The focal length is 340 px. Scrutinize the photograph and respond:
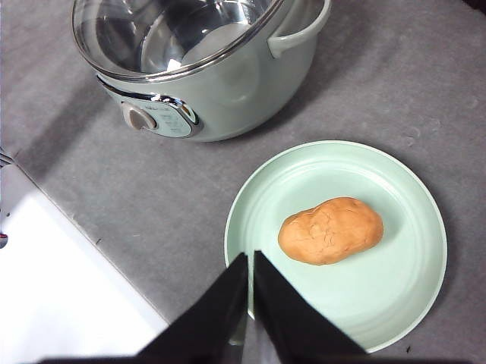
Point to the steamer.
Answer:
(191, 60)

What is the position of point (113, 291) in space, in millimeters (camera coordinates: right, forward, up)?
(-153, 389, -125)

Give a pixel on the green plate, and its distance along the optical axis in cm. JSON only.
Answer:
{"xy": [394, 296], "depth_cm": 30.4}

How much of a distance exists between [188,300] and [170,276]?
0.111ft

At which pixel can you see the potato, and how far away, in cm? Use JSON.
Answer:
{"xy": [330, 230], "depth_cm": 29.4}

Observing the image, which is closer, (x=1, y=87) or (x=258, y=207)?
(x=258, y=207)

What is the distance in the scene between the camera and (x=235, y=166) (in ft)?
1.322

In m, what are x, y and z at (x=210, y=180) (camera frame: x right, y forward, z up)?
(-0.046, 0.406, 0.001)

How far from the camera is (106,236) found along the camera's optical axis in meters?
0.418

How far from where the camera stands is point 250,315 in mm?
239

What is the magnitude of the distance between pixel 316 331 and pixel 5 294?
1.608ft

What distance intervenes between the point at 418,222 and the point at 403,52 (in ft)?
0.658

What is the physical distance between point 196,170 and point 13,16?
548 mm

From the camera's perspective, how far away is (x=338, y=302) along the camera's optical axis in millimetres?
316

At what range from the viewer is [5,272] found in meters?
0.442

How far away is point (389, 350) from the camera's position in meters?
0.296

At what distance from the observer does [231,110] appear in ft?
1.137

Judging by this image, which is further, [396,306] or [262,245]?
[262,245]

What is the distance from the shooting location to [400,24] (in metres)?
0.407
